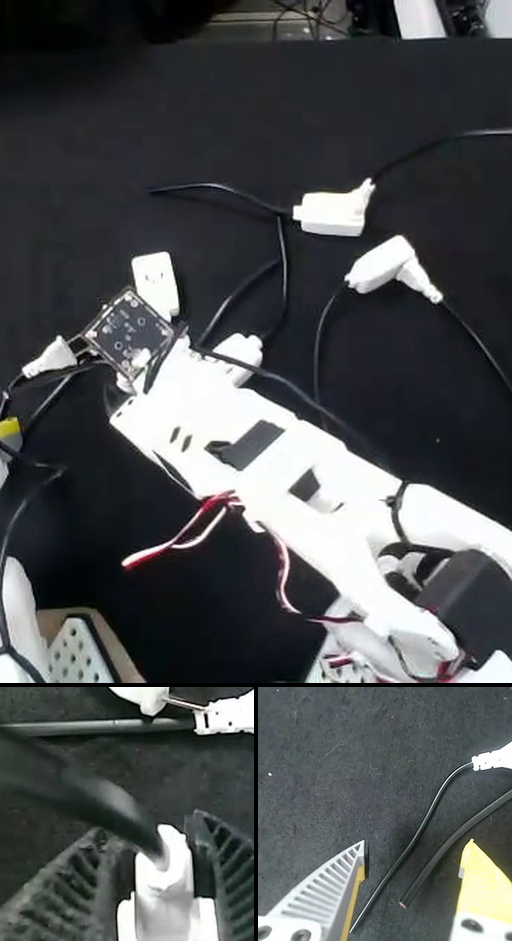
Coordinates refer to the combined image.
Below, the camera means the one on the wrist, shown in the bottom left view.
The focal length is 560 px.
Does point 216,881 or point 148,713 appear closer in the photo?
point 216,881

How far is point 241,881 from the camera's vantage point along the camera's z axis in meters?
0.109

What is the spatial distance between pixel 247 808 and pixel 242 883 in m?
0.061

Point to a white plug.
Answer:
(165, 883)

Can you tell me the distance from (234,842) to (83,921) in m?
0.039

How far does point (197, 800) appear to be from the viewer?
16.7 centimetres

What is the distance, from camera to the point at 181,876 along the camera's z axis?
11.9 cm

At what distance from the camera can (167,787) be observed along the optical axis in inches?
6.62

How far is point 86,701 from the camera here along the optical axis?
0.578 ft

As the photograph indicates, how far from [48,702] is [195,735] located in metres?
0.047

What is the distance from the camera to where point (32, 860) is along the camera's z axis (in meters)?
0.165

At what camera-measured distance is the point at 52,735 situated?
17.4 centimetres

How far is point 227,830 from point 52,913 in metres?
0.044

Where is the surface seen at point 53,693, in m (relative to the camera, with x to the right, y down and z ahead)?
(-0.023, -0.038, 0.177)

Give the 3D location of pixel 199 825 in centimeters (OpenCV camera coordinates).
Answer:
(1.7, 0.3, 13.0)

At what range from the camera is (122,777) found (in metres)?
0.170
